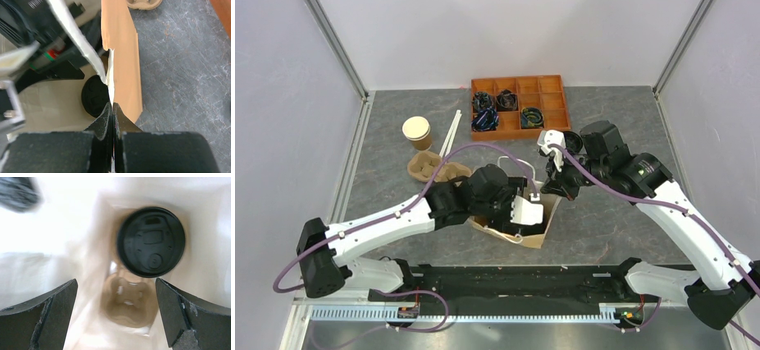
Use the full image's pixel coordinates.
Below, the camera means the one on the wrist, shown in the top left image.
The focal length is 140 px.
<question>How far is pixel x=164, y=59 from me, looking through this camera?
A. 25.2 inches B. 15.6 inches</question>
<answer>B</answer>
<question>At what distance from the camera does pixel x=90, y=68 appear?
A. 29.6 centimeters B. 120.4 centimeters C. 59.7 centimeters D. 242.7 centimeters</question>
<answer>A</answer>
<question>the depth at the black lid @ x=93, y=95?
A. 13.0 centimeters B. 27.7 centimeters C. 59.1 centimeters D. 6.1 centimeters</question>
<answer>B</answer>
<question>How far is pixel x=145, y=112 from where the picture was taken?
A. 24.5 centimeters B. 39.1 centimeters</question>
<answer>B</answer>
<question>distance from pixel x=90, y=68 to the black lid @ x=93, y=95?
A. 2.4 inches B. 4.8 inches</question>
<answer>A</answer>
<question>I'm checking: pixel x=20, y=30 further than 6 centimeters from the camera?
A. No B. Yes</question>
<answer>B</answer>
